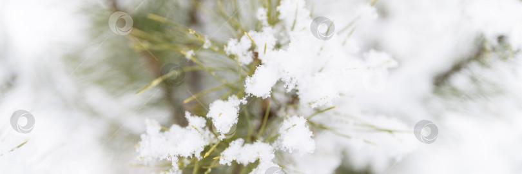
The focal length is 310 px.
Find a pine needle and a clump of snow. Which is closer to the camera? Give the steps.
Pine needle: at (203, 93), depth ≈ 17.8 cm
Clump of snow: at (174, 140), depth ≈ 15.6 cm
Depths: 15.6 < 17.8
Closer to the camera: clump of snow
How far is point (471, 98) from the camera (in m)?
0.221
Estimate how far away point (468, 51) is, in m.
0.205
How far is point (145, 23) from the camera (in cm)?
24.2
